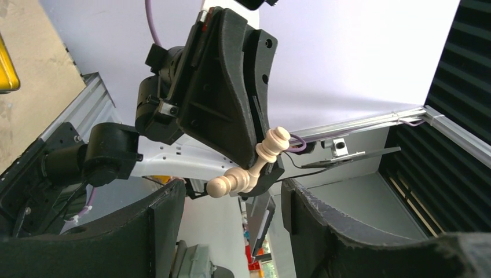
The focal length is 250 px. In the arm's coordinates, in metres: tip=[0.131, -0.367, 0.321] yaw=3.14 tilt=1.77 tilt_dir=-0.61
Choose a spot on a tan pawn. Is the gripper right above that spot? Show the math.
Tan pawn: at (237, 180)
Spot straight below the gripper: (236, 183)
Gap right in the picture ≈ -0.002 m
Gap up in the picture ≈ -0.002 m
Picture right, in the arm's axes = (cos(yaw), sin(yaw)) = (cos(3.14), sin(3.14)) = (-1.000, 0.002)
Picture up, in the arm's axes = (-sin(yaw), cos(yaw)) = (-0.002, -1.000)
Move = gap right × picture right + gap up × picture up = -0.002 × (-1.000, 0.002) + (-0.002) × (-0.002, -1.000) = (0.002, 0.002) m
New position = tip + move = (0.131, -0.367) + (0.002, 0.002) = (0.133, -0.365) m
Distance to move = √(0.002² + 0.002²) = 0.003 m
Lined up (within 0.02 m)? 0.003 < 0.02, so yes
